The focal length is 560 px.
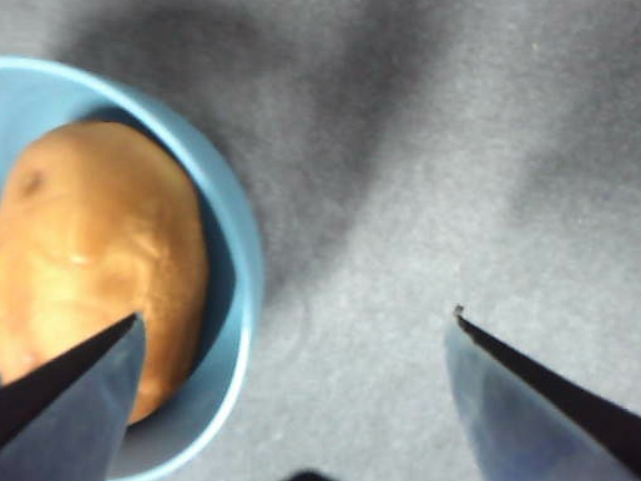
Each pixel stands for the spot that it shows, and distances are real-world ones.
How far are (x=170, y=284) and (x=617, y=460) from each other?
109mm

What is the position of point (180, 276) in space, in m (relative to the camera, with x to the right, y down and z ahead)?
(-0.038, 0.010, 0.152)

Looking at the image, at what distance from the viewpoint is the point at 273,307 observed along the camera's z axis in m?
0.198

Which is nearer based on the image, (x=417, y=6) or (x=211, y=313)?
(x=417, y=6)

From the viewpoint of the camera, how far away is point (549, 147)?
0.164 meters

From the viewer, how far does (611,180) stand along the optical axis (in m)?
0.163

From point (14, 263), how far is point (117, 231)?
2.8 cm

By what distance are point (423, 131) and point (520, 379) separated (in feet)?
0.291

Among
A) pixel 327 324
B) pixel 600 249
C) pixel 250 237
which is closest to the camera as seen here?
pixel 250 237

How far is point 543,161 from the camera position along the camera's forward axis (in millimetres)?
165

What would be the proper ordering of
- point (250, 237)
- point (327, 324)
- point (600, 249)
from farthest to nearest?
point (327, 324) > point (600, 249) > point (250, 237)

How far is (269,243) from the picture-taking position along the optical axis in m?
0.191

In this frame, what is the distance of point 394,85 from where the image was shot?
167 millimetres

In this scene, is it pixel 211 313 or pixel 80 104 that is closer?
pixel 80 104

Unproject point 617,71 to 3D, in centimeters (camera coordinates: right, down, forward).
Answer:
(8.1, -4.6, 15.4)

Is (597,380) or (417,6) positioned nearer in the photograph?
(417,6)

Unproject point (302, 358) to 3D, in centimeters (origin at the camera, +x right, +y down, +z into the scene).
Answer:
(-0.6, 4.2, 20.1)

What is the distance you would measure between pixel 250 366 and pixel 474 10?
0.459 feet

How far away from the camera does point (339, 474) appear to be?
0.212 metres

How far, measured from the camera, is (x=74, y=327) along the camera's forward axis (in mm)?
143

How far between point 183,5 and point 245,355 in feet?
0.365

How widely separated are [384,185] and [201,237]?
59 millimetres

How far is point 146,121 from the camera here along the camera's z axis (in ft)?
0.408
